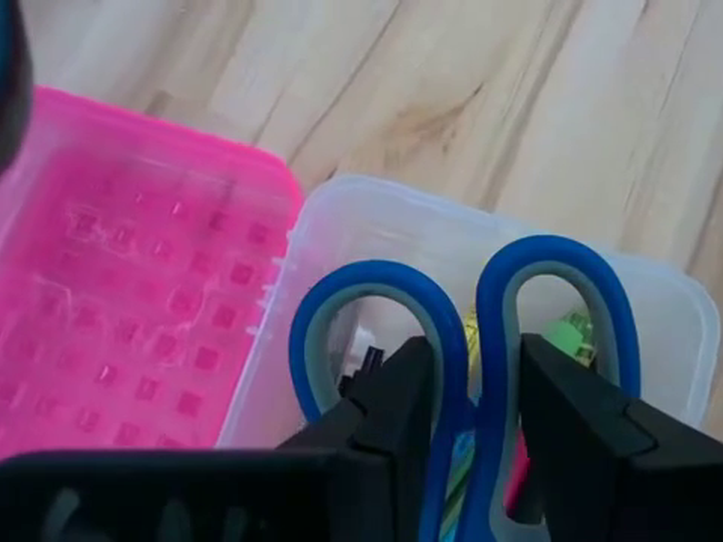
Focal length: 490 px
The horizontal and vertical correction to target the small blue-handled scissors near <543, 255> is 1.2 cm right and 2.5 cm up.
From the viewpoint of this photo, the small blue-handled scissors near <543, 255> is 10.0 cm away.
